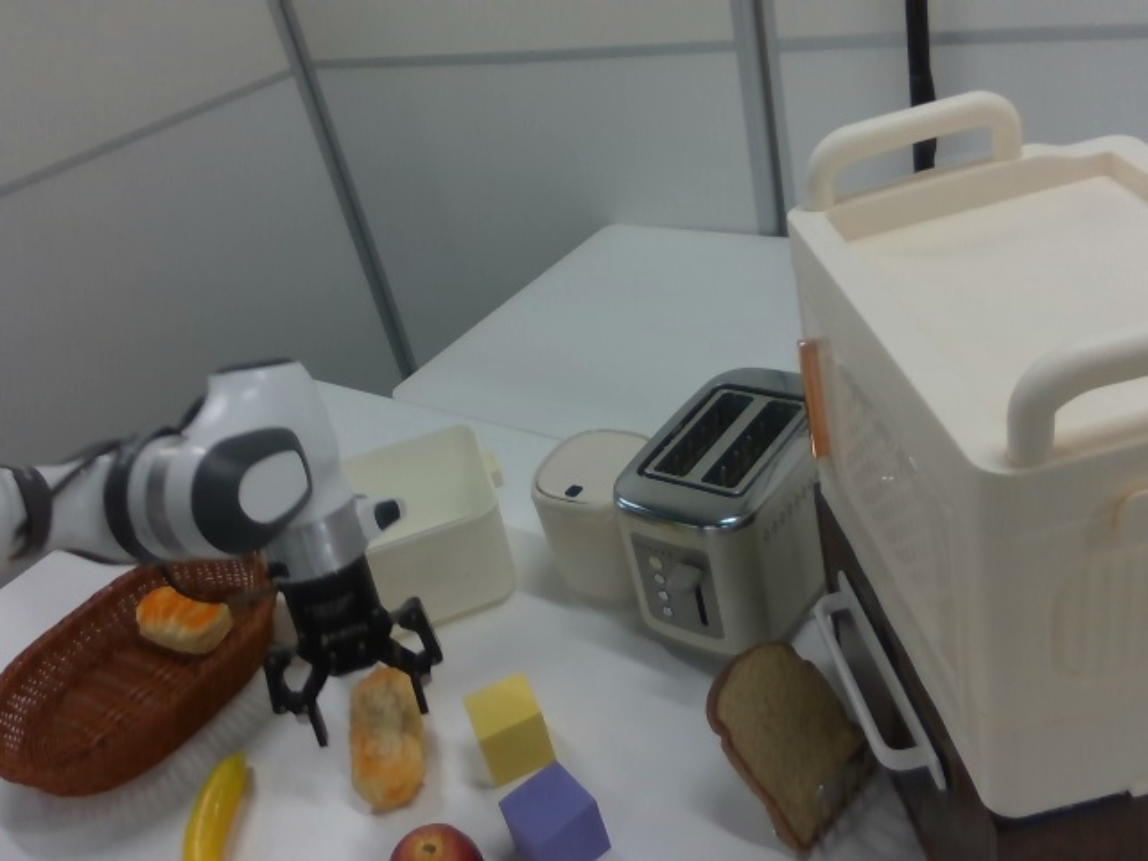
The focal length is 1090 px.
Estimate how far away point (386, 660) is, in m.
0.96
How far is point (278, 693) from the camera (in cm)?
95.0
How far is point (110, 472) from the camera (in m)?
0.82
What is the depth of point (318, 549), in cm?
89.3
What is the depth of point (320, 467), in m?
0.89
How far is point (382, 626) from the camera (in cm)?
95.7
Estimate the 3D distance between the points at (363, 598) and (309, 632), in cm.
5.3
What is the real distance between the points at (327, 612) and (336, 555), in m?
0.05
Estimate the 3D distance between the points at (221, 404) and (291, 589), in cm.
17.8
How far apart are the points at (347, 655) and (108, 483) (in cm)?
25.7
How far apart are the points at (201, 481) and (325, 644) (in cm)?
23.0
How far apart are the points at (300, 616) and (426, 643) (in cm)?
11.5
